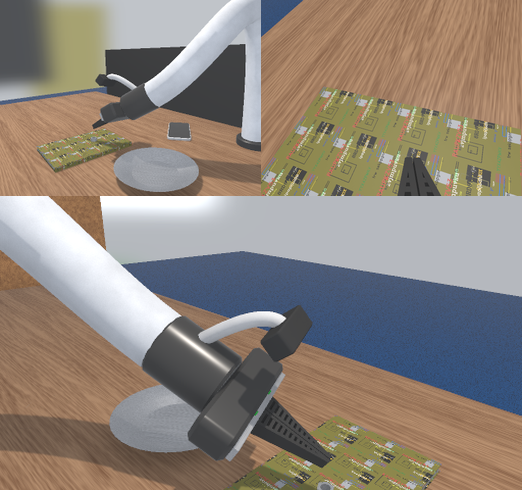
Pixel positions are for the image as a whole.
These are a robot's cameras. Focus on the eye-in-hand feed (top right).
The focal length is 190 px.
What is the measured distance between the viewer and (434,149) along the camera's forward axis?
0.163 meters

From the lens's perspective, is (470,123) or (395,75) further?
(395,75)

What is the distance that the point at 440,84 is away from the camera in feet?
0.717

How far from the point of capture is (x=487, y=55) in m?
0.234

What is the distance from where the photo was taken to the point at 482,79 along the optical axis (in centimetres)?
21.3

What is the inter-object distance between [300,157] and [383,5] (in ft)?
0.985

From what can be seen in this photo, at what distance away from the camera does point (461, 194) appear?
14.0cm

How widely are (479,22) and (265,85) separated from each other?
33.0cm

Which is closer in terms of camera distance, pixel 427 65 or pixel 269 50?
pixel 427 65

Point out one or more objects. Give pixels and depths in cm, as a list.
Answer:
- book (378, 145): 17.5 cm

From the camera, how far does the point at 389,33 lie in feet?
0.973

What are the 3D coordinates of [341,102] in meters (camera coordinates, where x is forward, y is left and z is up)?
(0.214, 0.058, -0.005)

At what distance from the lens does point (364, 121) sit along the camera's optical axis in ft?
0.634

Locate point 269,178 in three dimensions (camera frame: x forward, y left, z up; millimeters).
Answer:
(173, 114, -75)

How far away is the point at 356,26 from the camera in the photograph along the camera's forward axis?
0.327 meters

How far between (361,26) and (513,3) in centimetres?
24.7

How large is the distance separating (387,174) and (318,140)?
0.080 meters

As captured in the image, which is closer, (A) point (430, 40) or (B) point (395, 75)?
(B) point (395, 75)
